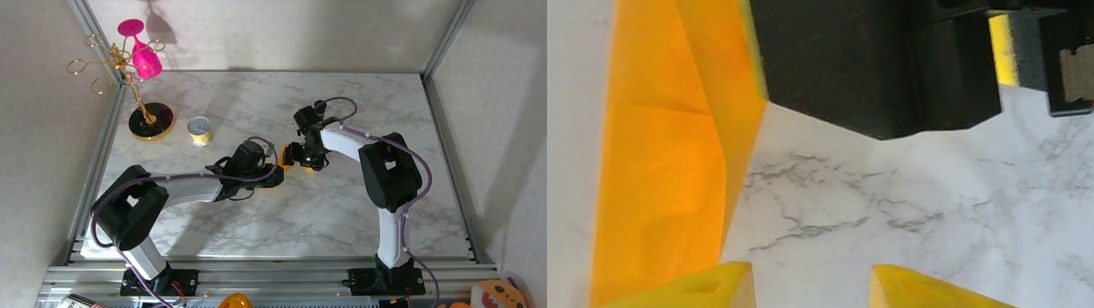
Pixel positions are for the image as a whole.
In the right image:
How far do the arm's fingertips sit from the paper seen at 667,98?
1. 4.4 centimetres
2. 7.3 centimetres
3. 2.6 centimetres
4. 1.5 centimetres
2. 7.3 centimetres

